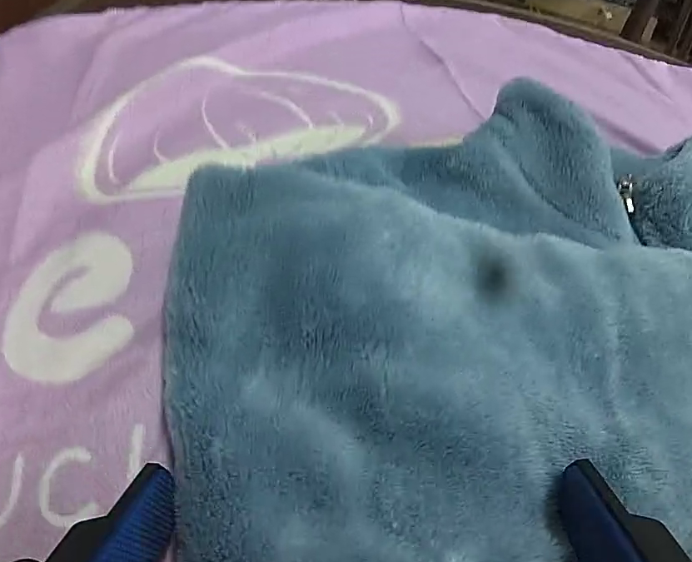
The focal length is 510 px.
**How far is the spot at pixel x=500, y=203 to the spot at pixel x=340, y=78?
A. 24.2 centimetres B. 15.0 centimetres C. 9.3 centimetres D. 39.1 centimetres**
B

**Not the pixel distance, the real one: how far is the spot at pixel x=548, y=210 from the spot at pixel x=24, y=553?
A. 21.3 centimetres B. 32.0 centimetres**
A

**Which is nearest the camera out of the spot at pixel x=24, y=553 and the spot at pixel x=461, y=91?
A. the spot at pixel x=461, y=91 B. the spot at pixel x=24, y=553**
B

**Compared to the spot at pixel x=410, y=539, how much farther from the lens is the spot at pixel x=644, y=99?
A. 26.7 centimetres B. 17.4 centimetres**
A

**camera to the spot at pixel x=340, y=78 distance pls
A. 10.3 centimetres B. 17.3 centimetres C. 28.9 centimetres**
C

**Range to the spot at pixel x=500, y=203?
A. 18.8 centimetres B. 4.1 centimetres C. 8.8 centimetres**
A

**How far does the camera sit from the spot at pixel x=548, y=210?
A. 18.9 centimetres B. 10.9 centimetres**
A

